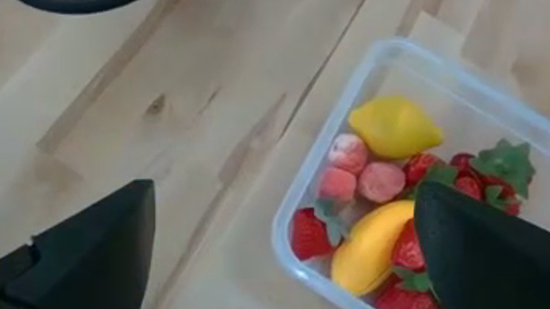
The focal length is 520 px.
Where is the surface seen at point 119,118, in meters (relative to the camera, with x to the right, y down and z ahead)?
(-0.105, -0.025, 0.340)

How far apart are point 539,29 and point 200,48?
30.0 cm

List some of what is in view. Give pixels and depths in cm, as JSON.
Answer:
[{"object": "yellow banana", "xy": [376, 249], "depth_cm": 31.4}, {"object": "lemon", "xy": [397, 124], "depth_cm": 34.7}]

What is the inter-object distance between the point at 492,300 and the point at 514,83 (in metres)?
0.39

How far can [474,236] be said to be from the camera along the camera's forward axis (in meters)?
0.09

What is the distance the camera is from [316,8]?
1.336ft

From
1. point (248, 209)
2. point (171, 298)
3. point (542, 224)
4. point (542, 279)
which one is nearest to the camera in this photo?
point (542, 279)

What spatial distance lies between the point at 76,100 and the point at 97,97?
0.045 feet

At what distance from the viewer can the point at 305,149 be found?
36.4cm

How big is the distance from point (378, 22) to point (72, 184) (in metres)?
0.27

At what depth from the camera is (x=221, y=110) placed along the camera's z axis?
359 millimetres

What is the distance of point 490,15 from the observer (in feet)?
1.47

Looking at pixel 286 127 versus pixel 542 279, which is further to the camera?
pixel 286 127

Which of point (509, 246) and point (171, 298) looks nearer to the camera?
point (509, 246)

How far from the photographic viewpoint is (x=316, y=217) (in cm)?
32.6

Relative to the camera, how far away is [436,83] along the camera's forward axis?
16.15 inches

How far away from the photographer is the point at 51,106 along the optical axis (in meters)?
0.33

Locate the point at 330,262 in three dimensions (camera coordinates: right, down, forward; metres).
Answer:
(0.035, 0.069, 0.341)
